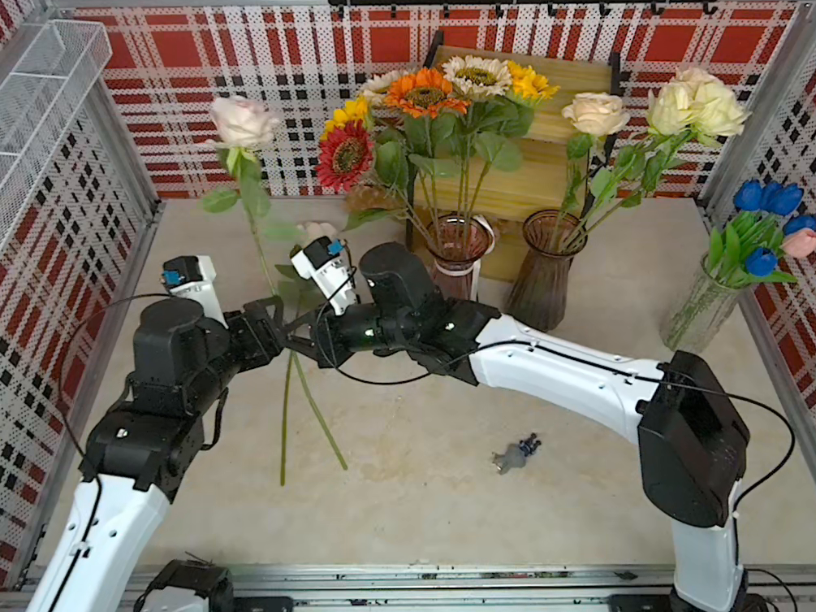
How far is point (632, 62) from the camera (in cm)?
104.6
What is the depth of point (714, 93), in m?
0.724
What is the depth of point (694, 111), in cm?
72.1
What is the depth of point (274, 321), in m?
0.719
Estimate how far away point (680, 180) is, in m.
1.250
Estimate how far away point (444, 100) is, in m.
0.739
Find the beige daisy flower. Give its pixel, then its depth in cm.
(484, 81), 74.9 cm
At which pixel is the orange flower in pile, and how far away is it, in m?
(422, 96), 0.752 m
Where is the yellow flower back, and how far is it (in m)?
(357, 107), 0.754 m
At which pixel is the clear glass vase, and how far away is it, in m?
(713, 304), 0.897 m
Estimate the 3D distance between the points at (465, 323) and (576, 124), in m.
0.347
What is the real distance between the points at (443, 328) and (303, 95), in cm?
64.1
